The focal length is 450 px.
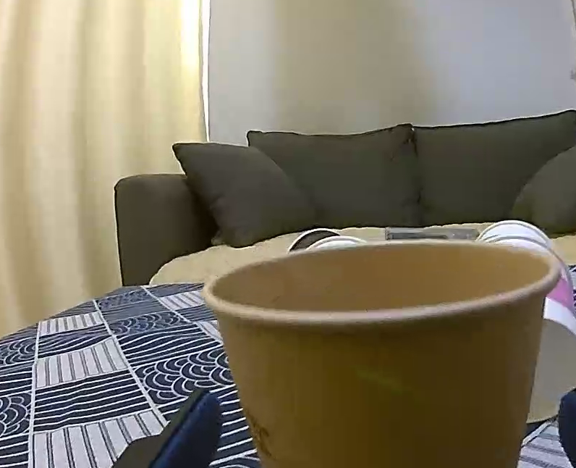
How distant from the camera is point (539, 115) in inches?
52.09

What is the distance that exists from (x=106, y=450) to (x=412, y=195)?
125.0 centimetres

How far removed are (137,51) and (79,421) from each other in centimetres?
141.1

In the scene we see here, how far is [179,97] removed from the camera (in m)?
1.627

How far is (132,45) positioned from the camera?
1.329 meters

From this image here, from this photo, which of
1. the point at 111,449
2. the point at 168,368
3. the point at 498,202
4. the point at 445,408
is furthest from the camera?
the point at 498,202

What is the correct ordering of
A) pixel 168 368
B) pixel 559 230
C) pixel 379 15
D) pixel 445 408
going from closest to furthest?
pixel 445 408 < pixel 168 368 < pixel 559 230 < pixel 379 15

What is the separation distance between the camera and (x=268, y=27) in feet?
5.151

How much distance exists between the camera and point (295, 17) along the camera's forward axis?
153.7 cm

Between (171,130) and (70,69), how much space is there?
1.817 feet

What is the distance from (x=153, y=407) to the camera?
0.226m

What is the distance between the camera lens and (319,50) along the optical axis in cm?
151.8

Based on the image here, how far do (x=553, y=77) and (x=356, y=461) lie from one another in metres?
1.635

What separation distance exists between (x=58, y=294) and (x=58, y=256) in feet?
0.304

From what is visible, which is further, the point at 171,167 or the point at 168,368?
the point at 171,167

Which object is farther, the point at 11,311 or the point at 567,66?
the point at 567,66

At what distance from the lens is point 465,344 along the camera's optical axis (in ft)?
0.183

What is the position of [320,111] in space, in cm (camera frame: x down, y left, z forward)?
(-42.8, -10.0, 152.4)

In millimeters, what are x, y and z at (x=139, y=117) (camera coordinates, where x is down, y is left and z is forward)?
(-382, 503, 1390)

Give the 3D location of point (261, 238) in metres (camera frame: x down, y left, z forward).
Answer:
(0.011, 0.066, 1.108)

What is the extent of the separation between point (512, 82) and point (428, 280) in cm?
152.2

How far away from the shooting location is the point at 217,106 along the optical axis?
1649mm

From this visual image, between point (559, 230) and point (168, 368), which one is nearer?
point (168, 368)
